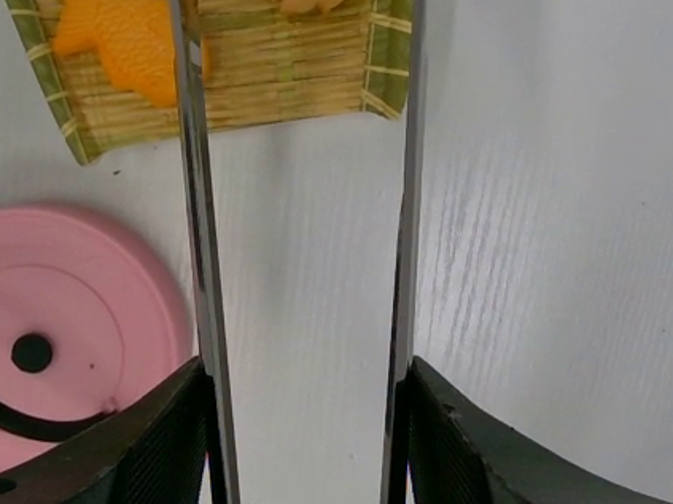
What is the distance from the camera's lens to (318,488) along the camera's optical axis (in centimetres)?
28.6

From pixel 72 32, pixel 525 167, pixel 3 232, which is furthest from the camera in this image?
pixel 525 167

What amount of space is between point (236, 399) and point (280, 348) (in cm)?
3.1

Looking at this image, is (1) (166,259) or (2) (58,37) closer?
(2) (58,37)

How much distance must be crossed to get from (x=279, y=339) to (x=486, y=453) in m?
0.195

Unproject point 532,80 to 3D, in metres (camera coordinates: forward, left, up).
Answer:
(0.267, -0.082, 0.072)

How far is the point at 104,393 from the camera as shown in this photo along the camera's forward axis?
25.9 cm

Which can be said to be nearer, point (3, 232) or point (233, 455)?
point (3, 232)

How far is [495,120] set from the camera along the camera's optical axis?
0.268 m

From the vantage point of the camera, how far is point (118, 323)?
25.5 centimetres

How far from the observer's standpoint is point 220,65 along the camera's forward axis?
23.9cm

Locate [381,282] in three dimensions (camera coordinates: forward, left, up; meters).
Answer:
(0.275, -0.019, -0.013)

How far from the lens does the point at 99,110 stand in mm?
233

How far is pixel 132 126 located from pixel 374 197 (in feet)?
0.336

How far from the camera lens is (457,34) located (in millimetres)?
263

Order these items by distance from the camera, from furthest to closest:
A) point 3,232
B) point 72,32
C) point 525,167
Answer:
point 525,167, point 3,232, point 72,32

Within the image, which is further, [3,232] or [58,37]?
[3,232]

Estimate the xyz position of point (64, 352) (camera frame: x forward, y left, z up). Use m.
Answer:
(0.256, 0.114, -0.042)

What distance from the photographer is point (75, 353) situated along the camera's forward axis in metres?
0.256

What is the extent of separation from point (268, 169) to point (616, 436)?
202 mm

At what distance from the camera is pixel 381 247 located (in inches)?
10.74

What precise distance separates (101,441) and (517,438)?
63 mm

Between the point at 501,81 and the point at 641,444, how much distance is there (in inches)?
7.07
